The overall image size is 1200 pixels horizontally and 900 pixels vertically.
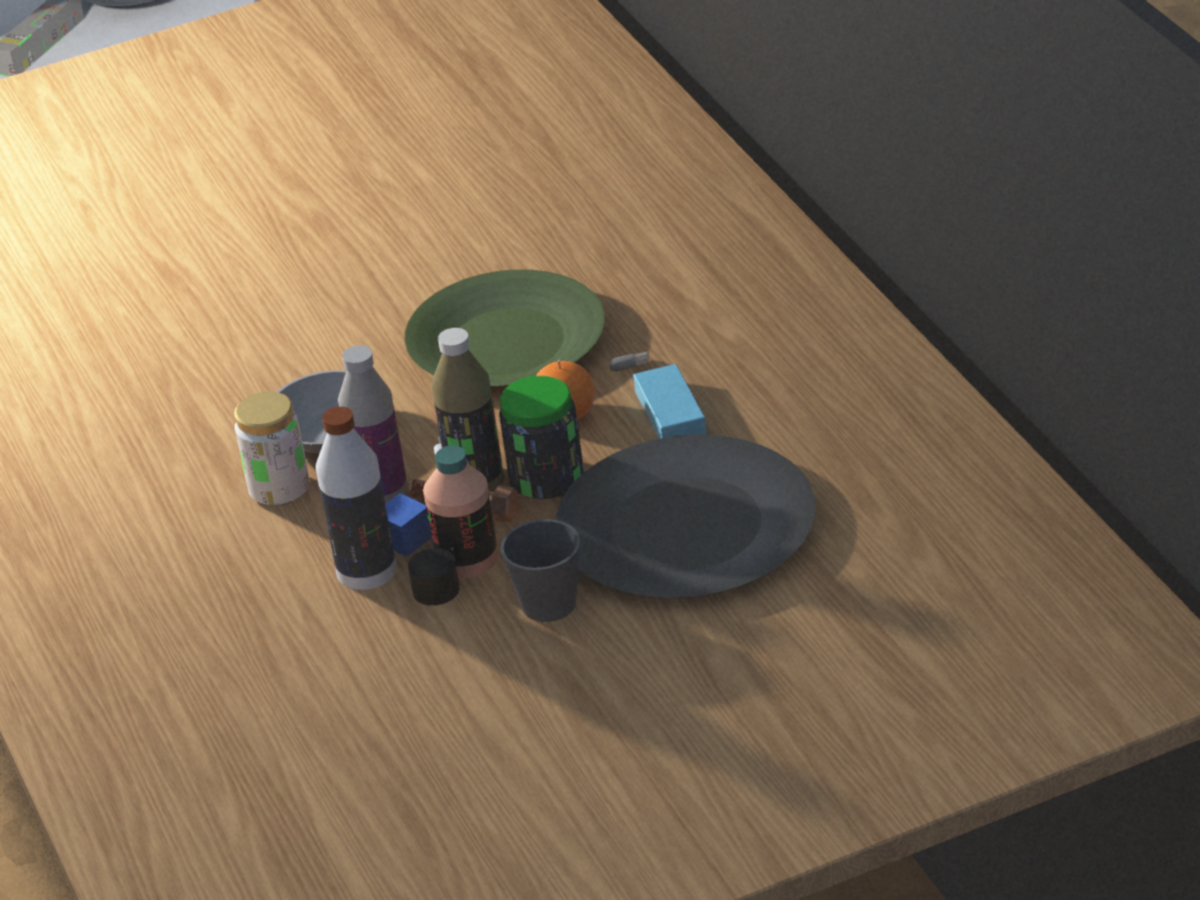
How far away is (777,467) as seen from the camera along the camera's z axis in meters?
3.399

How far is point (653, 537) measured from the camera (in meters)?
3.346

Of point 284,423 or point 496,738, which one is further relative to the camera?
point 284,423

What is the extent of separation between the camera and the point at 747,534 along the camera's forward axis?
3334mm

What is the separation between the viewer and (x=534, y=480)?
133.89 inches

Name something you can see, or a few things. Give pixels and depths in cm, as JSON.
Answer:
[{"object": "block", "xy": [669, 402], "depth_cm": 349.0}, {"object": "jar", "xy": [540, 436], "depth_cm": 336.6}]

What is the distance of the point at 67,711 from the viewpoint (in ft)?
10.604

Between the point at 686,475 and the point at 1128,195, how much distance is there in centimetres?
58.4

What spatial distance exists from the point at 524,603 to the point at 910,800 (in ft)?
1.514

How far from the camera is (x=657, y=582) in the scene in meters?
3.277

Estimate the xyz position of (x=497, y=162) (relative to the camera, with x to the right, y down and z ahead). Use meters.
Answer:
(-0.121, -0.340, 3.949)

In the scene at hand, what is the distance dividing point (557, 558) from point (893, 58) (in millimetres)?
655

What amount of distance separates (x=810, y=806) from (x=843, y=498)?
0.449 m

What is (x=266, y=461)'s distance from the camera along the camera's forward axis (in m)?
3.418

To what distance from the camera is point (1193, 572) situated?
322.0 centimetres

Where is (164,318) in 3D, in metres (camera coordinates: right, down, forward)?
(-0.490, -0.148, 3.759)

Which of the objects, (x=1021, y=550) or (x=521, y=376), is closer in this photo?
(x=1021, y=550)
